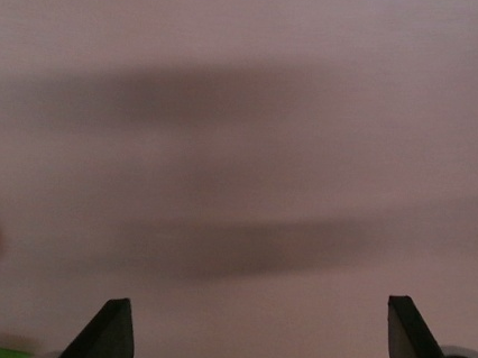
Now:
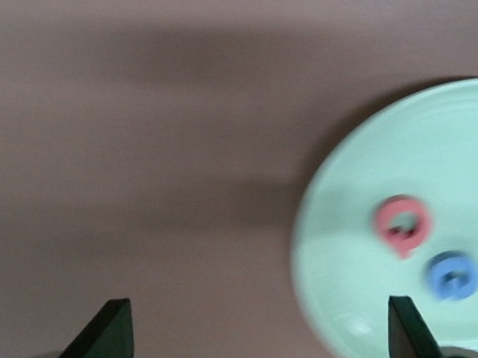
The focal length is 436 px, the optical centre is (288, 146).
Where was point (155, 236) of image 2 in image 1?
[394, 279]
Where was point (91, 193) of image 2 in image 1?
[322, 240]
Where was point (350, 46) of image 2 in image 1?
out of view
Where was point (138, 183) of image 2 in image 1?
[377, 221]
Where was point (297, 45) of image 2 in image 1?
out of view
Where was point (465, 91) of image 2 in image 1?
out of view
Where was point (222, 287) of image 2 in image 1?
[469, 327]
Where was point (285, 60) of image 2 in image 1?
out of view
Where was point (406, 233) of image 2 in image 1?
out of view
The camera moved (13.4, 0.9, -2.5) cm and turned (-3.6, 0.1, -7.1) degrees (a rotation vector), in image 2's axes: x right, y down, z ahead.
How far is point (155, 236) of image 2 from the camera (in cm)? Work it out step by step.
Same point in image 1: (394, 279)
Lens distortion: small
Without the rotation = (394, 279) rotated by (3.6, -0.1, 7.1) degrees = (376, 261)
Shift in x = 376 − 155 = 221 px
Pixels from centre = 376 − 288 = 88 px
Depth = (focal length × move right − pixels from centre × move ahead) / shift = (436 × 13.4 − 88 × (-2.5)) / 221 = (5842.4 − (-220)) / 221 = 6062.4 / 221 = 27.4 cm
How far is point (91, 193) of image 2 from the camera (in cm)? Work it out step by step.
Same point in image 1: (322, 240)
Lens distortion: small
Without the rotation = (322, 240) rotated by (3.6, -0.1, 7.1) degrees = (311, 215)
Shift in x = 311 − 91 = 220 px
Pixels from centre = 311 − 288 = 23 px
Depth = (focal length × move right − pixels from centre × move ahead) / shift = (436 × 13.4 − 23 × (-2.5)) / 220 = (5842.4 − (-57.5)) / 220 = 5899.9 / 220 = 26.8 cm
